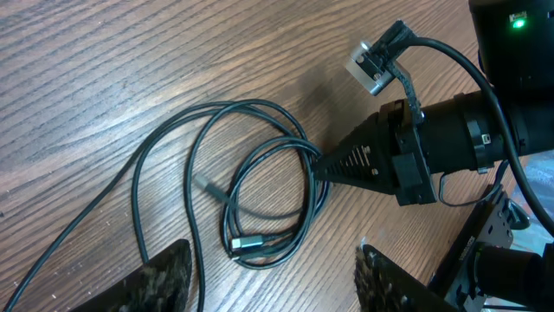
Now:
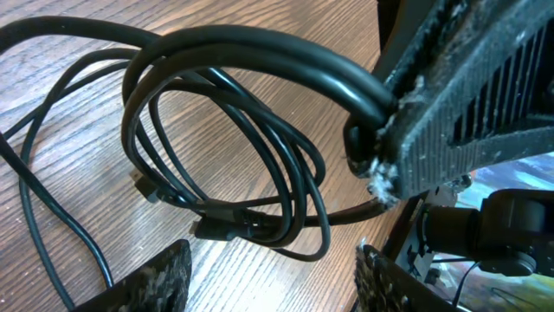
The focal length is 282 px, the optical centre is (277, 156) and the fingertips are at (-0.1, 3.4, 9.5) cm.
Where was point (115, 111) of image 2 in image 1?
[190, 131]
